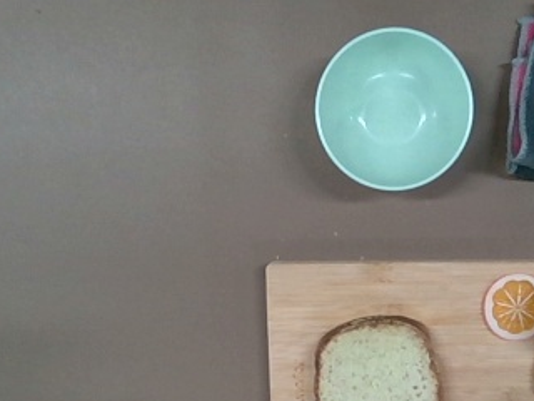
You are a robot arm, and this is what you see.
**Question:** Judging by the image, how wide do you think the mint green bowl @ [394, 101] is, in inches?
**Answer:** Something like 4.8 inches.

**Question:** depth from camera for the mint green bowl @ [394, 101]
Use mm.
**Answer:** The mint green bowl @ [394, 101] sits about 525 millimeters away.

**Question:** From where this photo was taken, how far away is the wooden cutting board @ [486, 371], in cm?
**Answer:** Depth: 56.6 centimeters.

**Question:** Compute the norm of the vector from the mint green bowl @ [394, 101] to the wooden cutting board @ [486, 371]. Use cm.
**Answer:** Around 24.3 centimeters.

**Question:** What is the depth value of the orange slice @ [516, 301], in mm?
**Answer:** Somewhere near 550 millimeters.

